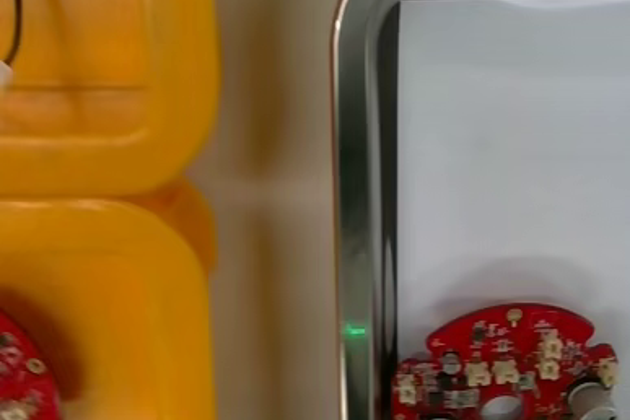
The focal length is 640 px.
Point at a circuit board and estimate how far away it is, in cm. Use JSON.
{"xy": [497, 386], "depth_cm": 25.5}
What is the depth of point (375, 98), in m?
0.199
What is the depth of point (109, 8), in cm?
20.1
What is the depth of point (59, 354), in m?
0.239
